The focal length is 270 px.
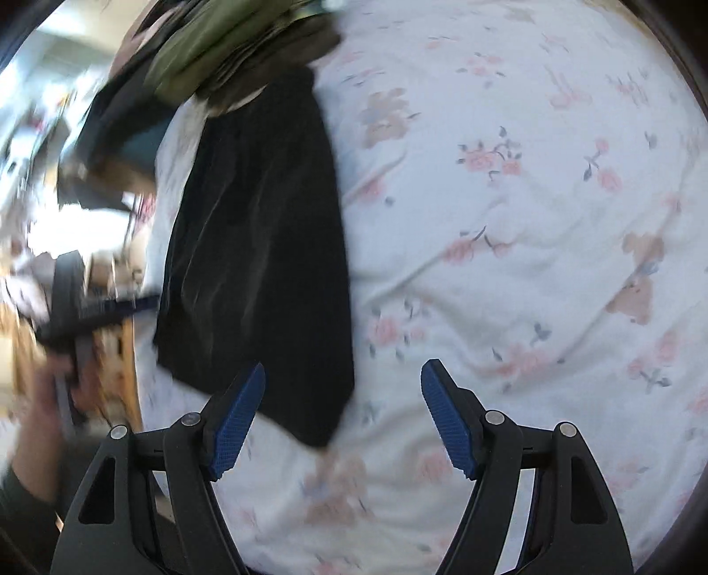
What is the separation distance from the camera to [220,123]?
1.057ft

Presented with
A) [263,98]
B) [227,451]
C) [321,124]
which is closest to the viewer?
[227,451]

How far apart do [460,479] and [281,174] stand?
0.303 meters

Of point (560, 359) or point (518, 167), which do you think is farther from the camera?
point (518, 167)

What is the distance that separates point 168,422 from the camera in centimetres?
26.9

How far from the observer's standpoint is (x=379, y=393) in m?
0.180

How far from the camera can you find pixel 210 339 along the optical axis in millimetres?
247

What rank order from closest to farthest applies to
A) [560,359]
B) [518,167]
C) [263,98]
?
1. [560,359]
2. [518,167]
3. [263,98]

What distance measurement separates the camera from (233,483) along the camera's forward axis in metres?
0.223

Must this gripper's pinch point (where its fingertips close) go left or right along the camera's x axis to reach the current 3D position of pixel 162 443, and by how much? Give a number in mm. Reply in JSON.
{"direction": "left", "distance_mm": 57}

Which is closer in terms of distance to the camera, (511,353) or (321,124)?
(511,353)

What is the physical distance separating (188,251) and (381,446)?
0.313m

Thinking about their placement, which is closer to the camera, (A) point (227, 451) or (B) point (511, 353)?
(A) point (227, 451)

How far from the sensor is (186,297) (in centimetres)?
28.4

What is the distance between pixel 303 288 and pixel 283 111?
0.238m

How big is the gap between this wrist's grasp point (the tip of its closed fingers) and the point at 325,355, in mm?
69

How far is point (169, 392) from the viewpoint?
0.921 feet

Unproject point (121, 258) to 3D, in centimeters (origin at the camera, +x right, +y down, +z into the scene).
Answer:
(-197.0, -31.5, 182.2)

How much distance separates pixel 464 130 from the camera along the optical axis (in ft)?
0.589

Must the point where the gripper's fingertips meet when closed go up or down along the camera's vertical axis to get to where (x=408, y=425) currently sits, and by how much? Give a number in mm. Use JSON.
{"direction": "down", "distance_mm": 51}

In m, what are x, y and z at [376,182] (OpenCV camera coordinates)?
(0.028, -0.093, 0.214)

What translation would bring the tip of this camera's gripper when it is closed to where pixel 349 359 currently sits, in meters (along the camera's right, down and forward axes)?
(0.003, 0.010, 0.062)

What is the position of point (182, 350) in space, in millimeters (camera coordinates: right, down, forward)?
(-186, 65, 274)

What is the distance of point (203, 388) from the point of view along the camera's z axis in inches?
9.80

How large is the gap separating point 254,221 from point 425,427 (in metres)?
0.235

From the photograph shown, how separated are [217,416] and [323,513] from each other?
182 mm

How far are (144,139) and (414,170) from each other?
1.895 ft
